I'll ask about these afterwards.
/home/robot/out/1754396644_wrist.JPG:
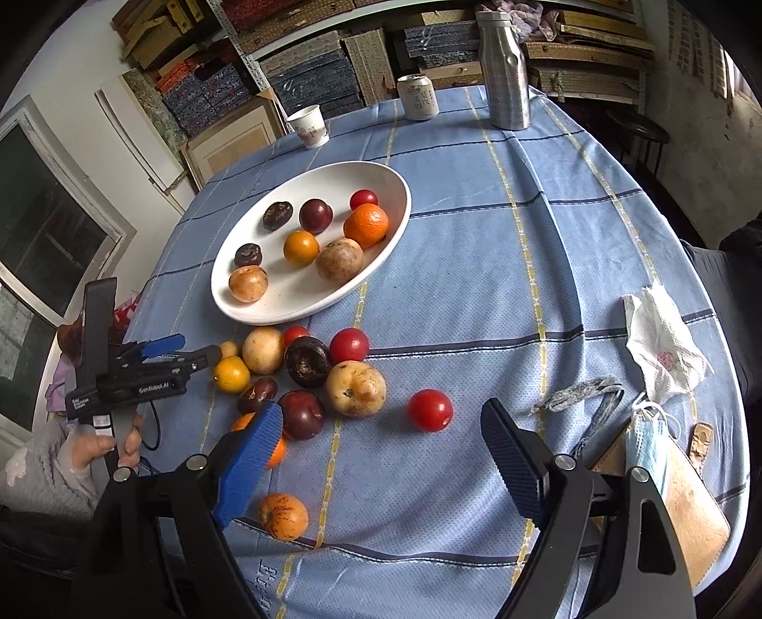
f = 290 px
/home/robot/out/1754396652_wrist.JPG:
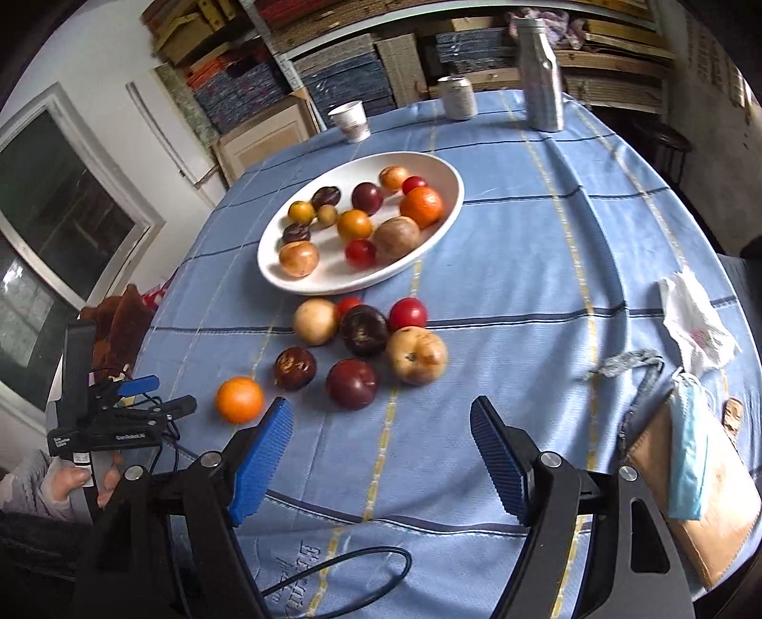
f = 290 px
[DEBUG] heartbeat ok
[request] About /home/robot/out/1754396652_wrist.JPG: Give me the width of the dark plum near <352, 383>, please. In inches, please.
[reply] 1.5
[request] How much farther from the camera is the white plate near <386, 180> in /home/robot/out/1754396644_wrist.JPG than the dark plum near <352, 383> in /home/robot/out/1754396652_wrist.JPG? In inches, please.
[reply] 4.5
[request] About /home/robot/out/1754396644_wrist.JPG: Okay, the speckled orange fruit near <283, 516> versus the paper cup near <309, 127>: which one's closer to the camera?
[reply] speckled orange fruit
